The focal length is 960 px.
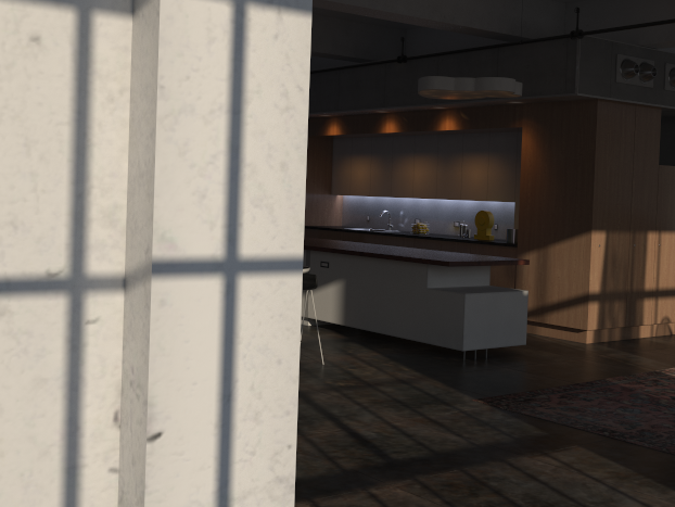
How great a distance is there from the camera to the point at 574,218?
10771 millimetres

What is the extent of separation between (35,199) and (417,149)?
11.8 meters

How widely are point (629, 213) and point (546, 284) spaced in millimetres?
1251

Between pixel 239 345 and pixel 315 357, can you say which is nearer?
pixel 239 345

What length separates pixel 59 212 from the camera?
210 cm

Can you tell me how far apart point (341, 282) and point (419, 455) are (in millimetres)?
4951

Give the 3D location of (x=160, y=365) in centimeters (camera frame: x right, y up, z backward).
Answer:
(-39, -25, -212)

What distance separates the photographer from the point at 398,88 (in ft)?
40.7

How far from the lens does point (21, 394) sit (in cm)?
208

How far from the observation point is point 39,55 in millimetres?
2045

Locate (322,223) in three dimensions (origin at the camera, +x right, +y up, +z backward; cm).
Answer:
(-23, 48, -1523)

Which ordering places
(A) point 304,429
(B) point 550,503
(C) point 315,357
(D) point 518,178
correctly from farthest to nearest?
(D) point 518,178, (C) point 315,357, (A) point 304,429, (B) point 550,503

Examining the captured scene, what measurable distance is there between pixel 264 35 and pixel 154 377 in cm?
82

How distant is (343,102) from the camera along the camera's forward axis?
43.7ft

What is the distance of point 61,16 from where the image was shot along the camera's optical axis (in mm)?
2066

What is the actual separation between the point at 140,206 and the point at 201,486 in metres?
0.65

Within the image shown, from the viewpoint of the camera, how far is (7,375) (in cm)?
206

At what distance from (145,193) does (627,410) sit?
5.98 meters

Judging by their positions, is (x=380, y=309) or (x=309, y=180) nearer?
(x=380, y=309)

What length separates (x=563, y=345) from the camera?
414 inches

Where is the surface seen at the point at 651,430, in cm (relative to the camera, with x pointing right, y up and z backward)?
(219, -123, -674)

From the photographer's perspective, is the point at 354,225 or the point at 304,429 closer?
the point at 304,429

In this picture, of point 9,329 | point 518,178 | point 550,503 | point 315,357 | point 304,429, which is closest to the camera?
point 9,329
